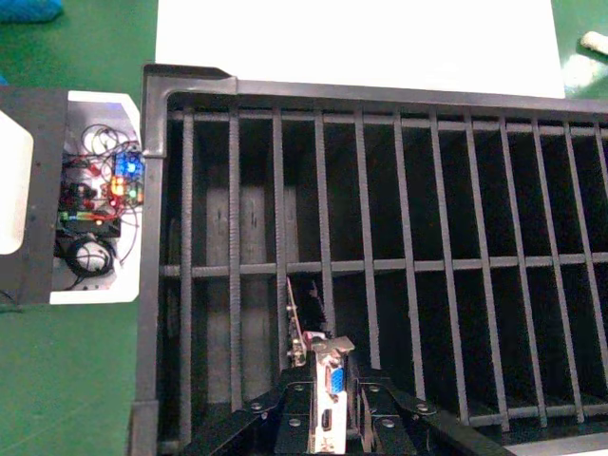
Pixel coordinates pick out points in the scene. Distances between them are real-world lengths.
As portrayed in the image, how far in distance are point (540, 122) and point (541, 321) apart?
0.211 m

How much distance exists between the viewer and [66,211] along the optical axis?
36.85 inches

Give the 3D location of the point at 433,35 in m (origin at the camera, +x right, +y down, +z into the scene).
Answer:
(0.188, -0.287, 0.545)

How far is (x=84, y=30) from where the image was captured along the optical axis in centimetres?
116.3

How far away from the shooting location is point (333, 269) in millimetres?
330

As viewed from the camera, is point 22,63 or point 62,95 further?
point 22,63

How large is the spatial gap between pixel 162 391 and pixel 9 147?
2.587ft

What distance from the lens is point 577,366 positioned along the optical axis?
0.380 metres

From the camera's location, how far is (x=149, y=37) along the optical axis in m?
1.197

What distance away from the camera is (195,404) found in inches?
12.35

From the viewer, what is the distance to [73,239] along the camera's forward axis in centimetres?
96.7

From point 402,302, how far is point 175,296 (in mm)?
209

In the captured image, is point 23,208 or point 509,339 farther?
point 23,208

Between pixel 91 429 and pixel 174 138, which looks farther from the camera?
pixel 91 429

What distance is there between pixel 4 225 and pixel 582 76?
2031mm

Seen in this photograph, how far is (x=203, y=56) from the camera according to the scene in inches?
18.68

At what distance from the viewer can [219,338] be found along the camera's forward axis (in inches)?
16.47

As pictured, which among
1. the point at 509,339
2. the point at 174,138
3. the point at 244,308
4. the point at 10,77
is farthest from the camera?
the point at 10,77

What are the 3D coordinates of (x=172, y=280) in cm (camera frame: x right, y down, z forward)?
(-11.5, 4.3, 31.8)

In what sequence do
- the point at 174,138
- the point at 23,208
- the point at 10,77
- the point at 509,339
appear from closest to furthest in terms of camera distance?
the point at 174,138
the point at 509,339
the point at 23,208
the point at 10,77

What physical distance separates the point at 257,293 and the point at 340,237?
119 millimetres

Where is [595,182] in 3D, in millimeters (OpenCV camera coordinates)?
(316, -52, 402)
